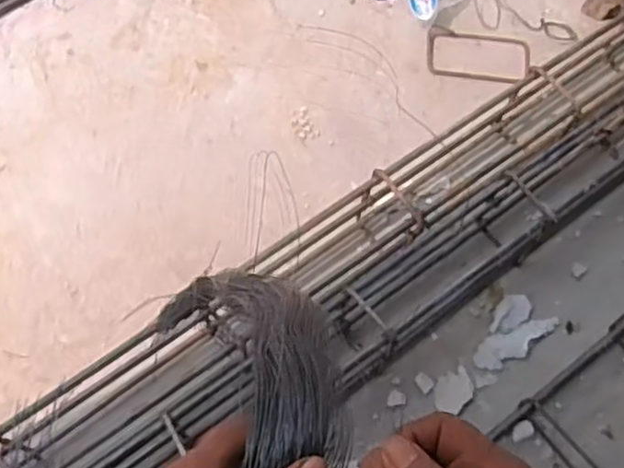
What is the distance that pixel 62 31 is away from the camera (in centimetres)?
112.5

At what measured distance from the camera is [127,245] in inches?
37.38

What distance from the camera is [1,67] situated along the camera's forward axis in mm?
1089

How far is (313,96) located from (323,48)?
0.094m

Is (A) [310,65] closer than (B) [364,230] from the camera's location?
No

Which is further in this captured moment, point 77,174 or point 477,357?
point 77,174

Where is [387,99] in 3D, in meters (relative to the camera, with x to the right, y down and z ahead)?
(0.114, -0.202, 1.048)

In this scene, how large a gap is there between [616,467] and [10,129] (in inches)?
36.75

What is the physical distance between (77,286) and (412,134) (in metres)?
0.516

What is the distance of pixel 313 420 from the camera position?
351 millimetres

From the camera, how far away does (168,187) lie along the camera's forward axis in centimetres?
98.7

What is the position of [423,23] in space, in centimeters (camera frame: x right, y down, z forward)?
(18.1, -33.9, 111.5)

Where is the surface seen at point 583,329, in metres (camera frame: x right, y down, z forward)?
(0.353, 0.124, 0.883)

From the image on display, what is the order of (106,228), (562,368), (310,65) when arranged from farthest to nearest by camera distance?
(310,65) > (106,228) > (562,368)

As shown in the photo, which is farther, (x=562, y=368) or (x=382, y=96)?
(x=382, y=96)

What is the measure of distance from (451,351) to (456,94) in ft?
1.333

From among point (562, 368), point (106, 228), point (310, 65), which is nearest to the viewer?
point (562, 368)

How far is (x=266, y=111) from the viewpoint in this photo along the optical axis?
3.419 feet

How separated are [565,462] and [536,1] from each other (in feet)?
2.465

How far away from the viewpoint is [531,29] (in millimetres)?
1133

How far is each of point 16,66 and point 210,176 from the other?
14.42 inches

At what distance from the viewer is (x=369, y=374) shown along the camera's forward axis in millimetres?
854

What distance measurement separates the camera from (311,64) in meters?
1.084
